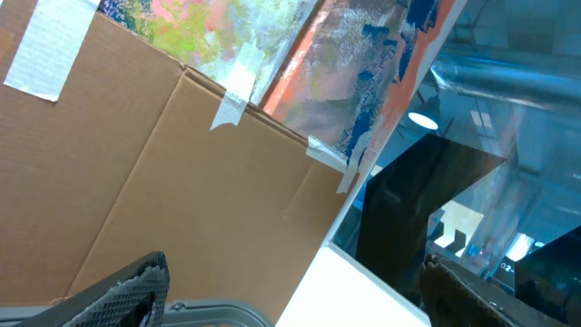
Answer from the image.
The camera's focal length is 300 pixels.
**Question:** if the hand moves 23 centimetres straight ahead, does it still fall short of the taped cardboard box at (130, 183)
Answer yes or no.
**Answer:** Yes.

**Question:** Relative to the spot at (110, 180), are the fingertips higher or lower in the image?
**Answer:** Lower.

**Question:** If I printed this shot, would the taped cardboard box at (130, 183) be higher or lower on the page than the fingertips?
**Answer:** Higher.

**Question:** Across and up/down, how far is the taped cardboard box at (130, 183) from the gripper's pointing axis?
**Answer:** Left 25.4 centimetres and down 15.7 centimetres.

